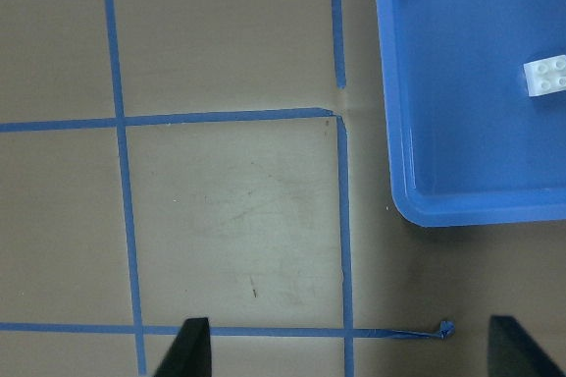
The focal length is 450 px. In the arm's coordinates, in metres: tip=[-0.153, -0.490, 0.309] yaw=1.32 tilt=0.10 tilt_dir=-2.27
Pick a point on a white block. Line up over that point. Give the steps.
White block: at (545, 75)
Where the gripper would land: (358, 191)
Offset right in the image ≈ 0.175 m
Offset up in the image ≈ 0.112 m
Image right, in the arm's axes = (cos(yaw), sin(yaw)) = (cos(1.32), sin(1.32)) = (0.248, 0.969)
Image up, in the arm's axes = (-sin(yaw), cos(yaw)) = (-0.969, 0.248)
Move = offset right * image right + offset up * image up = 0.175 * (0.248, 0.969) + 0.112 * (-0.969, 0.248) = (-0.065, 0.197) m
New position = tip + move = (-0.153, -0.490) + (-0.065, 0.197) = (-0.218, -0.293) m
Distance to move = sqrt((-0.065)^2 + 0.197^2) = 0.207 m
Lined up to begin with (within 0.02 m)? 0.207 >= 0.02, so no
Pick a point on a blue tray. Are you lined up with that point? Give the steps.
Blue tray: at (478, 4)
Where the gripper would land: (358, 191)
Offset right in the image ≈ 0.117 m
Offset up in the image ≈ 0.183 m
Image right, in the arm's axes = (cos(yaw), sin(yaw)) = (cos(1.32), sin(1.32)) = (0.248, 0.969)
Image up, in the arm's axes = (-sin(yaw), cos(yaw)) = (-0.969, 0.248)
Move = offset right * image right + offset up * image up = 0.117 * (0.248, 0.969) + 0.183 * (-0.969, 0.248) = (-0.148, 0.159) m
New position = tip + move = (-0.153, -0.490) + (-0.148, 0.159) = (-0.301, -0.331) m
Distance to move = sqrt((-0.148)^2 + 0.159^2) = 0.217 m
Lined up (within 0.02 m)? 0.217 >= 0.02, so no
